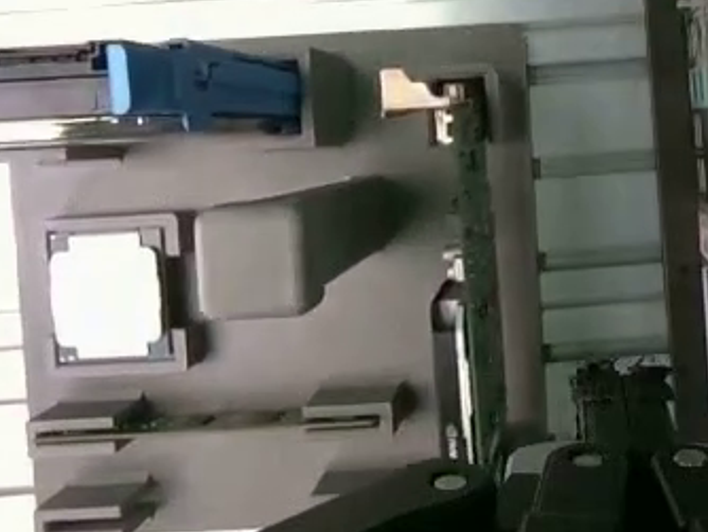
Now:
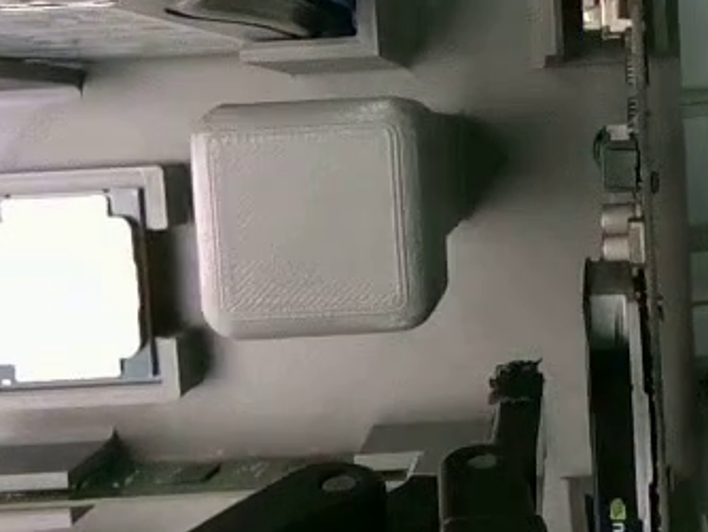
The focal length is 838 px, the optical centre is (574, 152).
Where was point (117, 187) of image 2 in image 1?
[146, 227]
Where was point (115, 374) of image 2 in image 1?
[144, 353]
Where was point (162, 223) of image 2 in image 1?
[176, 252]
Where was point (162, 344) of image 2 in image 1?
[175, 333]
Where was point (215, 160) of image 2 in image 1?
[206, 235]
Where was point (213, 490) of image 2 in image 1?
[210, 430]
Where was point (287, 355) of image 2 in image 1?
[261, 341]
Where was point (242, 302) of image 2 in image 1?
[218, 302]
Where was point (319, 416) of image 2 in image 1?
[283, 383]
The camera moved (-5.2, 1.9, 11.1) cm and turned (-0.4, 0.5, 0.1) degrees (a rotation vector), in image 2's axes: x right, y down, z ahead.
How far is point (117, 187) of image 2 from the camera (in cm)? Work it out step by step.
Same point in image 1: (146, 227)
Lens distortion: small
With the camera's turn undone = (146, 227) rotated by (0.4, -0.5, -0.1) degrees = (137, 222)
Parallax in y = 222 - 187 = 35 px
Pixels from centre = 222 - 152 = 70 px
Depth = (focal length * move down - pixels from centre * move ahead) / parallax = (838 * 1.9 - 70 * 11.1) / 35 = (1592.2 - 777) / 35 = 815.2 / 35 = 23.3 cm
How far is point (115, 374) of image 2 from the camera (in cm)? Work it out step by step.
Same point in image 1: (144, 353)
Lens distortion: small
With the camera's turn undone = (144, 353) rotated by (0.4, -0.5, -0.1) degrees = (136, 348)
Parallax in y = 348 - 374 = -26 px
Pixels from centre = 348 - 152 = 196 px
Depth = (focal length * move down - pixels from centre * move ahead) / parallax = (838 * 1.9 - 196 * 11.1) / (-26) = (1592.2 - 2175.6) / (-26) = -583.4 / (-26) = 22.4 cm
